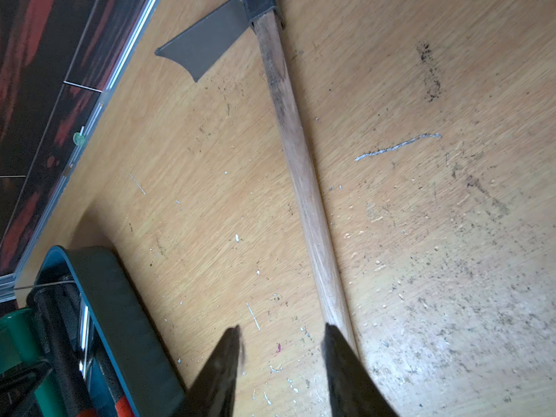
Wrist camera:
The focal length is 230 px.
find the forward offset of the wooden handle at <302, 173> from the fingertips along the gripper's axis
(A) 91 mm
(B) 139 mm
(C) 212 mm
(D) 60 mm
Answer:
(B) 139 mm
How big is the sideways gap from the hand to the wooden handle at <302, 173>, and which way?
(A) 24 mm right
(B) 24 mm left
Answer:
(A) 24 mm right
